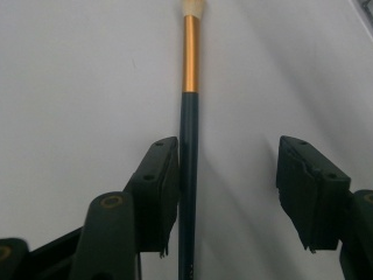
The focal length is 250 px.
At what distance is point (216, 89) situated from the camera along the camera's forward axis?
0.12 meters

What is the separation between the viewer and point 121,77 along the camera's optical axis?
0.398 ft

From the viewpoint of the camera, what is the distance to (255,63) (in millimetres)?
114

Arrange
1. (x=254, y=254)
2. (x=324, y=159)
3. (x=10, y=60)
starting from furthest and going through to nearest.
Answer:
1. (x=10, y=60)
2. (x=254, y=254)
3. (x=324, y=159)

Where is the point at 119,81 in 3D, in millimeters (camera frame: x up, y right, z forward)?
(28, -31, 121)

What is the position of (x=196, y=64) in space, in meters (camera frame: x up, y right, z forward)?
(0.033, 0.005, 0.113)

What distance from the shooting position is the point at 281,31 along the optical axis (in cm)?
11.4

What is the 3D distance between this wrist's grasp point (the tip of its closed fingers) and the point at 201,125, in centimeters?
1.8

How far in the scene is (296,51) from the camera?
0.368ft

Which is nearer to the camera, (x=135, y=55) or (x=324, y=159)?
(x=324, y=159)

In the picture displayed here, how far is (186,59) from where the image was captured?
0.11 meters

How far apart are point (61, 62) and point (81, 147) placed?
0.140ft

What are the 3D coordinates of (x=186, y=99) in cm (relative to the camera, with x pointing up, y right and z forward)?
(1.8, 0.0, 11.1)

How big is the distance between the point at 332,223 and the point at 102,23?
0.13m

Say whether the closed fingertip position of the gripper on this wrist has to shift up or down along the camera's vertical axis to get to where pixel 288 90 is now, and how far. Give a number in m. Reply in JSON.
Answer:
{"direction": "up", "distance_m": 0.029}

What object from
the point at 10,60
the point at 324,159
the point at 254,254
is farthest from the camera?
the point at 10,60

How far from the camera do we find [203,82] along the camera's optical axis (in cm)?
11.6

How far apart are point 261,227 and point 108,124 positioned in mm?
82

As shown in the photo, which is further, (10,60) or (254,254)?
(10,60)

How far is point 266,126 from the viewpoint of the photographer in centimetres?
11.1

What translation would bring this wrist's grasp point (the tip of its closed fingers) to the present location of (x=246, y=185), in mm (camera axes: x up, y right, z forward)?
(-13, 8, -2)

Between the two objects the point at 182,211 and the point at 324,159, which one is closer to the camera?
the point at 324,159

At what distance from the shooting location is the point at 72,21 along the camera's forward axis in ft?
0.42

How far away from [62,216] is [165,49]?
0.09 meters

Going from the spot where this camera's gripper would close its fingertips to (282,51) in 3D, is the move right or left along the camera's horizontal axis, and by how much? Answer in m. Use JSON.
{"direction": "right", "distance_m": 0.026}

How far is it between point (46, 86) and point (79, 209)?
0.06m

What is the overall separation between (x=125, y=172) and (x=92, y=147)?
0.02 metres
